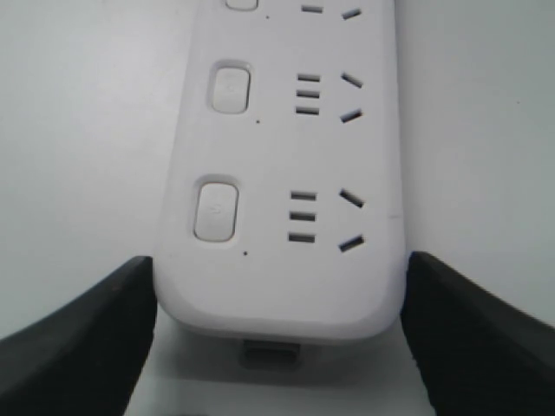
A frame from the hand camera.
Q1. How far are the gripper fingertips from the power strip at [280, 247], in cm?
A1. 2.3 cm.

